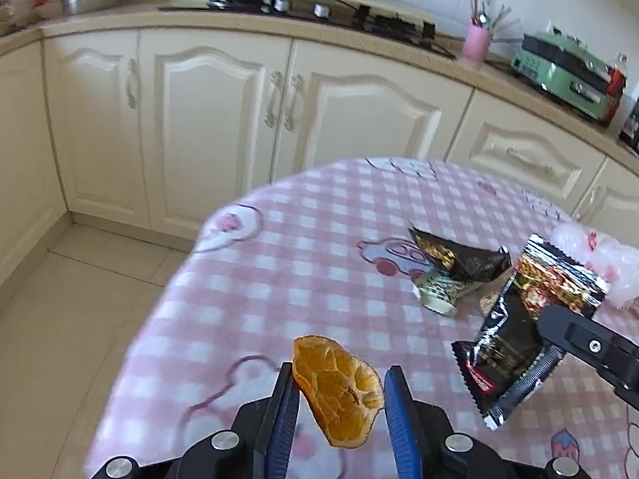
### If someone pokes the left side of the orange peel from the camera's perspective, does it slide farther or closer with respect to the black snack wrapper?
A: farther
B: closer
B

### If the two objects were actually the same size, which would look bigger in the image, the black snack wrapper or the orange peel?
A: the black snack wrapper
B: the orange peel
B

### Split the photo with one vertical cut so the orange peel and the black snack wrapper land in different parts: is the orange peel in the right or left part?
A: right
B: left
B

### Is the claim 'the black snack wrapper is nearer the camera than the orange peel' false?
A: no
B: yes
B

